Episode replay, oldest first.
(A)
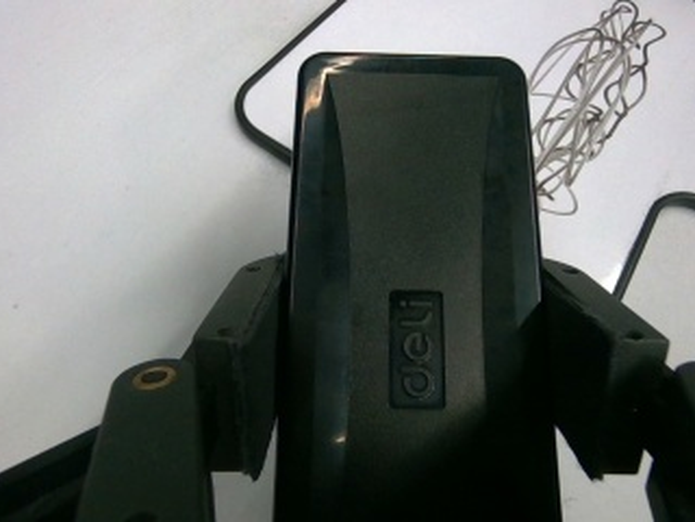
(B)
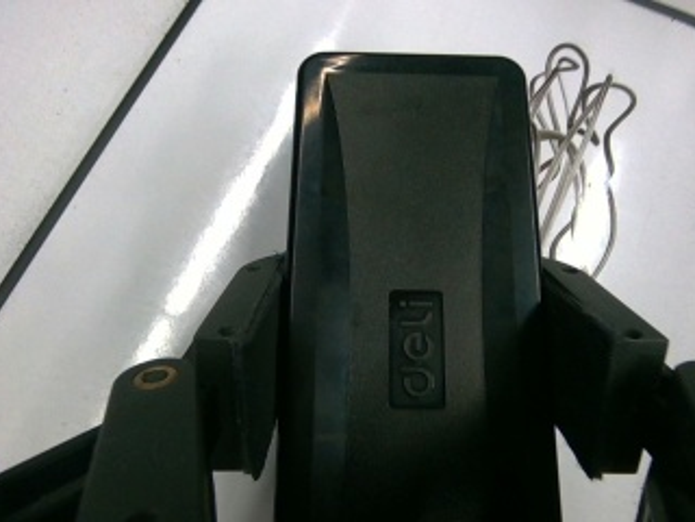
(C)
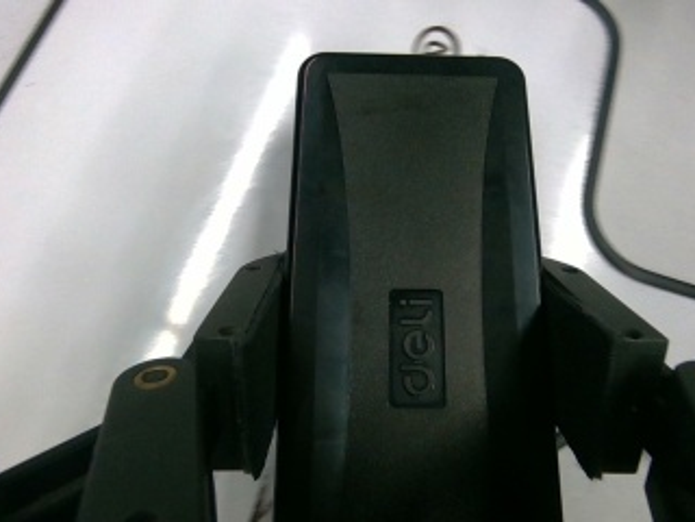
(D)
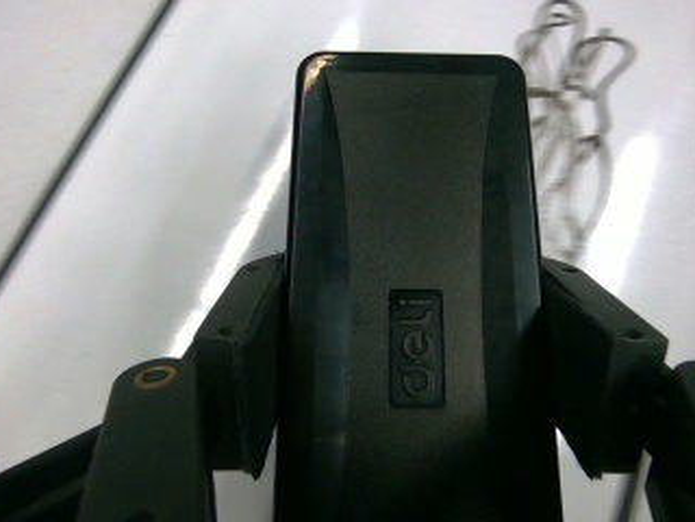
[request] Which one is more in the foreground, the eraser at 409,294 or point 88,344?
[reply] eraser at 409,294
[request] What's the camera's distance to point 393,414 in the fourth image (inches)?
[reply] 2.9
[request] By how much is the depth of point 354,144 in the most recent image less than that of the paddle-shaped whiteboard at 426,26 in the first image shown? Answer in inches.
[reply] 5.0
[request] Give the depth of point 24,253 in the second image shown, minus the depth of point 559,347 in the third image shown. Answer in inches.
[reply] 1.9
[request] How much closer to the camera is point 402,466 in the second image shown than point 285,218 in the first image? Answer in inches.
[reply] 3.9
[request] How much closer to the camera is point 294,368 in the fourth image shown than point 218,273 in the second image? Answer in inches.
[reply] 1.8
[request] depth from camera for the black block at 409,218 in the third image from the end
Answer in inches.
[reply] 3.2
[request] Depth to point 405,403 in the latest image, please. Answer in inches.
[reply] 2.9
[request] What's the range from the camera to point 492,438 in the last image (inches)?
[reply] 2.9
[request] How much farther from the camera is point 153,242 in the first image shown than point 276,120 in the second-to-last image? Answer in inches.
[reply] 1.4
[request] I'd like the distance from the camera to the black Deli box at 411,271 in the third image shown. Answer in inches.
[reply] 3.2
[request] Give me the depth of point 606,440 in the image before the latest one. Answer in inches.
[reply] 2.6
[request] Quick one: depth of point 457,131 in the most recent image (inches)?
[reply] 3.4
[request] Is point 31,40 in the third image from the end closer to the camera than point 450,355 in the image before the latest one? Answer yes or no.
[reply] No.
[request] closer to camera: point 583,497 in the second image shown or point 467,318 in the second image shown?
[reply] point 467,318 in the second image shown
